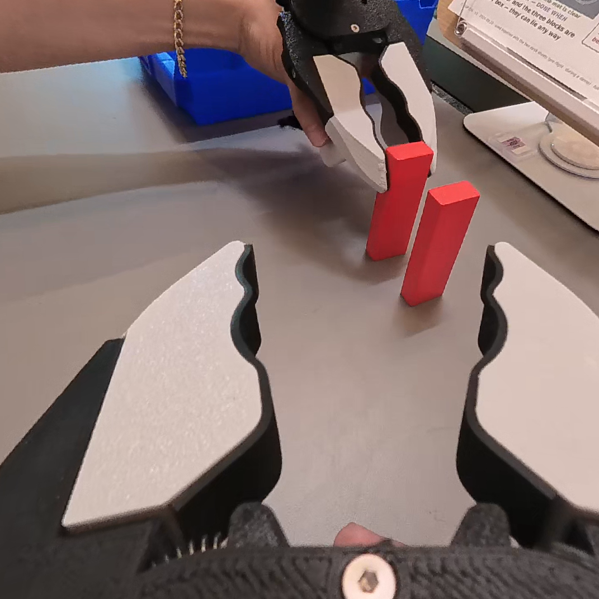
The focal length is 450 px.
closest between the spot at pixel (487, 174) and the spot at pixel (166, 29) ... the spot at pixel (166, 29)
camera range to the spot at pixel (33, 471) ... 0.074 m
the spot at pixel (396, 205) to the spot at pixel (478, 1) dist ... 0.241 m
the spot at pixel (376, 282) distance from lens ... 0.321 m
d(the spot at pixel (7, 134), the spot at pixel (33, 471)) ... 0.437 m
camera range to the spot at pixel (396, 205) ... 0.295 m
